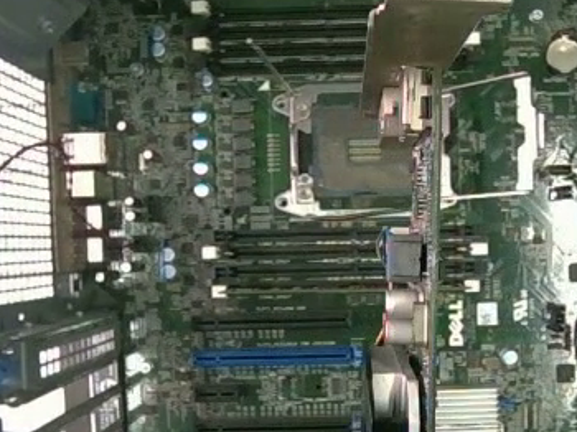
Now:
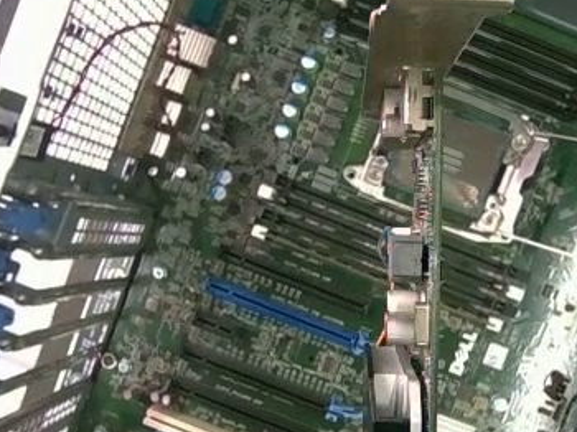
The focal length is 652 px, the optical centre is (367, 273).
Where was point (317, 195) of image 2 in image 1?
[259, 235]
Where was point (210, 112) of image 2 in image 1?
[129, 201]
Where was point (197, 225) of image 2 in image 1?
[162, 308]
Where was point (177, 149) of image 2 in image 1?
[113, 247]
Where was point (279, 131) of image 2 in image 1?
[199, 190]
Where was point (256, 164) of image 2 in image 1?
[192, 230]
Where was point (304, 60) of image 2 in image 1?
[194, 116]
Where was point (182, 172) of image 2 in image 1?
[127, 266]
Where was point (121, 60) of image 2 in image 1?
[20, 190]
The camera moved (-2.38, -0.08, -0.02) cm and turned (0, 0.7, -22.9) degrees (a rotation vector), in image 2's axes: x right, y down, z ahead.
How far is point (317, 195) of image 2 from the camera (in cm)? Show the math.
Match in image 1: (259, 235)
Lens distortion: small
With the camera's turn undone = (259, 235) rotated by (0, -0.7, 22.9) degrees = (274, 194)
Disparity in x = 274 - 317 = -43 px
Pixels from centre = 274 - 367 = -93 px
Depth = (focal length * move right - pixels from centre * move ahead) / disparity = (652 * (-2.38) - (-93) * (-0.02)) / (-43) = (-1551.76 - 1.86) / (-43) = -1553.62 / (-43) = 36.1 cm
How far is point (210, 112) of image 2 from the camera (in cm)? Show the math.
Match in image 1: (129, 201)
Lens distortion: small
With the camera's turn undone = (129, 201) rotated by (0, -0.7, 22.9) degrees = (167, 112)
Disparity in x = 167 - 210 = -43 px
Pixels from centre = 167 - 367 = -200 px
Depth = (focal length * move right - pixels from centre * move ahead) / disparity = (652 * (-2.38) - (-200) * (-0.02)) / (-43) = (-1551.76 - 4) / (-43) = -1555.76 / (-43) = 36.2 cm
